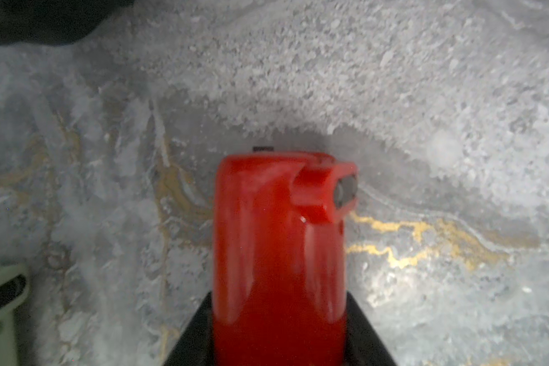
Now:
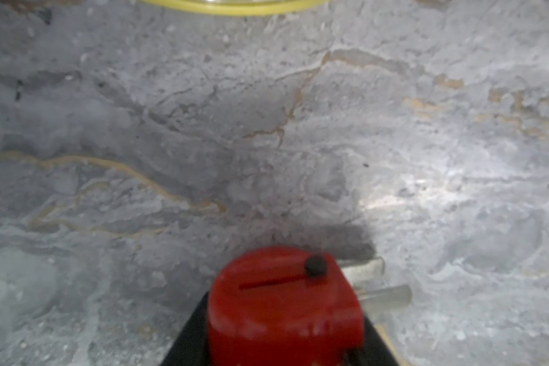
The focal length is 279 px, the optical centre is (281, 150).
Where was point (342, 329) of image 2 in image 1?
moved
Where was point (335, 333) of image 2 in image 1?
moved
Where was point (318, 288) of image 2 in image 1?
moved
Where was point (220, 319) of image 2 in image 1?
moved
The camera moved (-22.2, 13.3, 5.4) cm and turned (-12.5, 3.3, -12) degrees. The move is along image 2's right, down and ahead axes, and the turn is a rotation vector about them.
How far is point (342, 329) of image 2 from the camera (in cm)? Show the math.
Match in image 1: it moved, so can't triangulate
Depth ≈ 6.5 cm
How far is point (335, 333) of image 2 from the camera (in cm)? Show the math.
Match in image 1: it moved, so can't triangulate
Depth ≈ 6.5 cm
